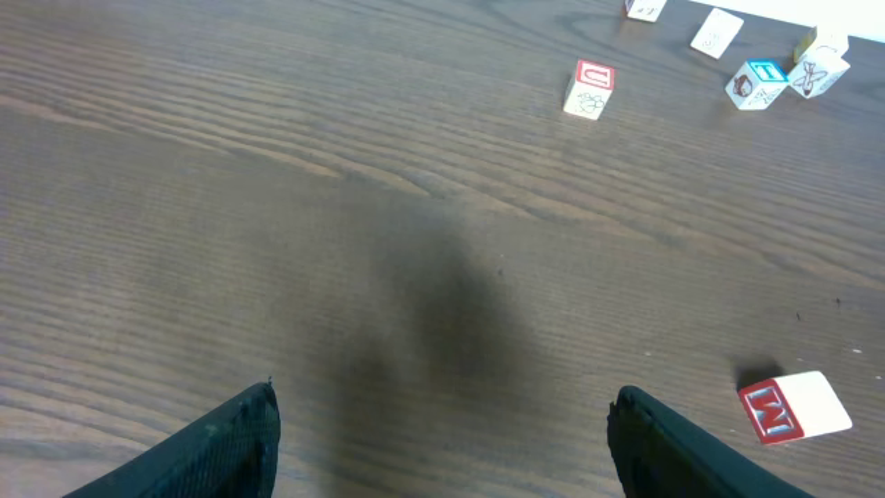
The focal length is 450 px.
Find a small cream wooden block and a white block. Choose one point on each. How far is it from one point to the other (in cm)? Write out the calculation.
Small cream wooden block: at (791, 403), depth ≈ 22.7 cm
White block: at (761, 82), depth ≈ 37.8 cm
Gap in the image plane ≈ 23.9 cm
Depth gap = 37.8 - 22.7 = 15.1 cm
Straight-line distance = √(gap in the image plane² + depth gap²) = √(23.9² + 15.1²) = 28.3 cm
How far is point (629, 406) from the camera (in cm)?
8.6
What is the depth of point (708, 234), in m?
0.319
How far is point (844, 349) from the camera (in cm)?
28.3
